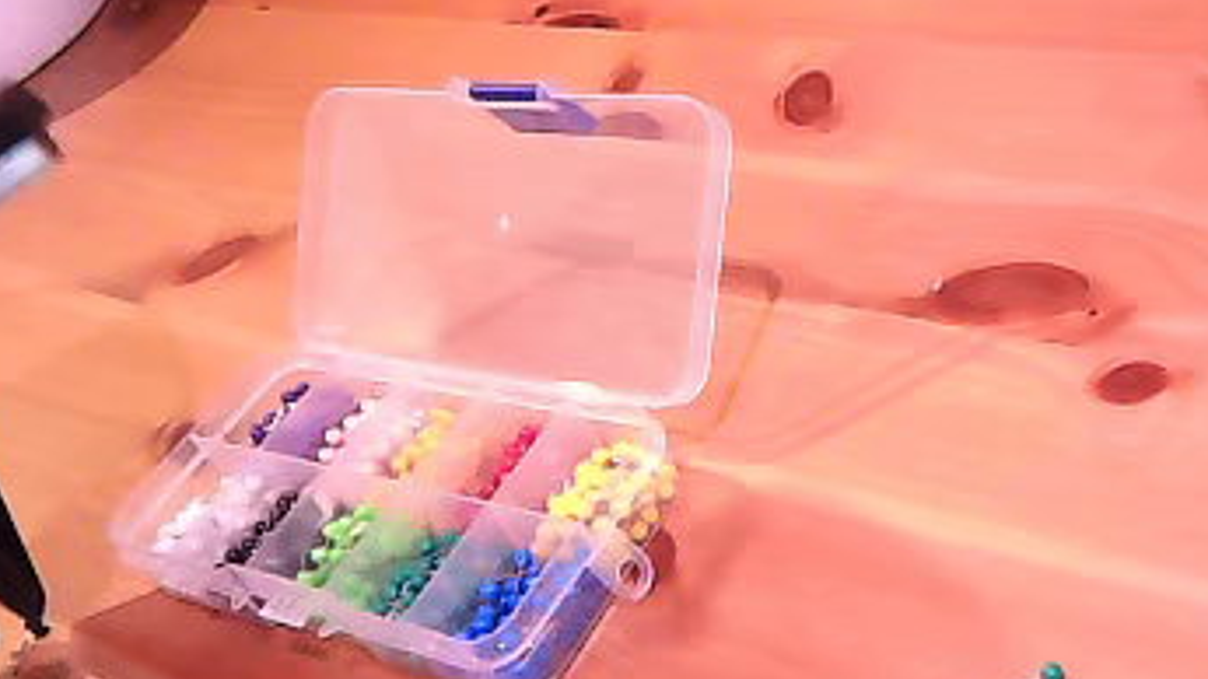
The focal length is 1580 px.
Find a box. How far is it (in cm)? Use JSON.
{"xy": [509, 243], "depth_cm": 42.0}
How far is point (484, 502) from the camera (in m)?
0.329
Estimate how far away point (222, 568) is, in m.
0.342
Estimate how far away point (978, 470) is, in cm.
30.3
